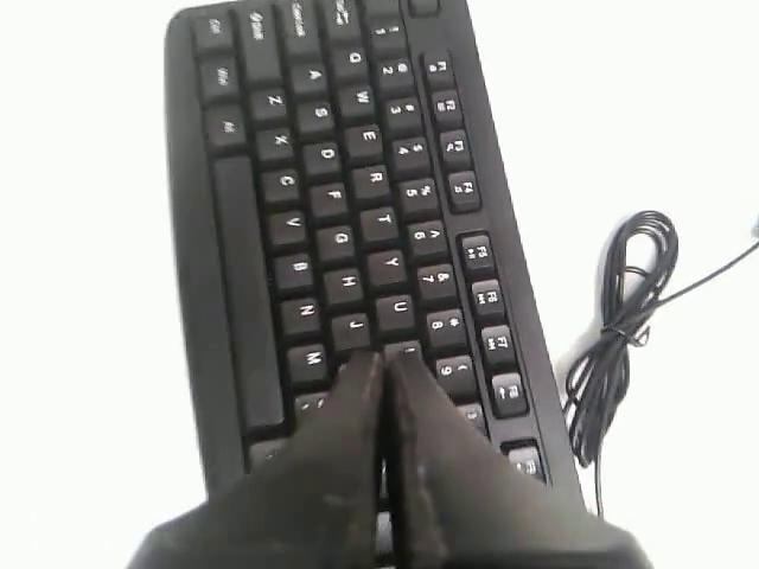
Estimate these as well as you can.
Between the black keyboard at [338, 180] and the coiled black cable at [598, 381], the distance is 0.137 m.
